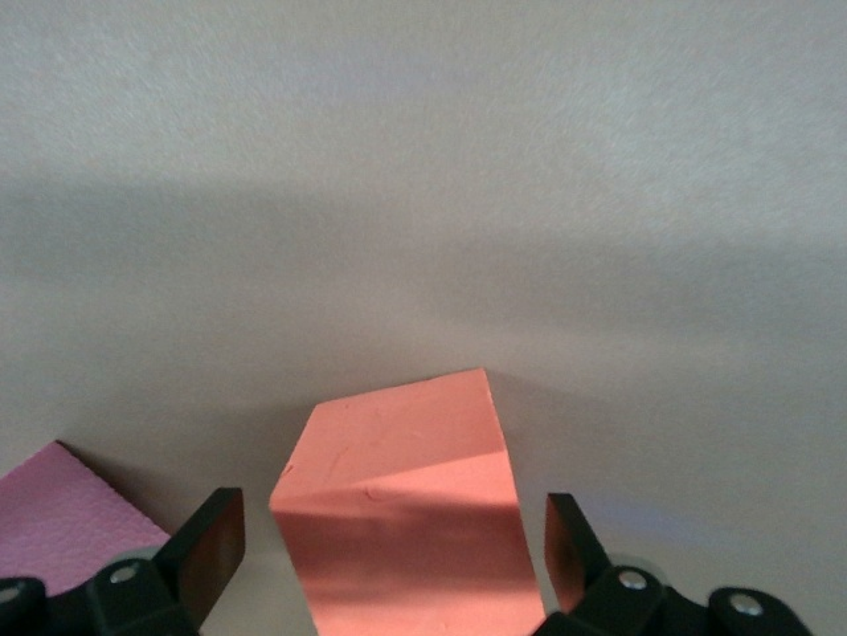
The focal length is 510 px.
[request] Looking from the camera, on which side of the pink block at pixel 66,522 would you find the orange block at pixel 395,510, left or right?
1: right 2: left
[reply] 1: right
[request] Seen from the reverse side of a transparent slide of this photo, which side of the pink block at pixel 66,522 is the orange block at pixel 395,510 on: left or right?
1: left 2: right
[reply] 1: left
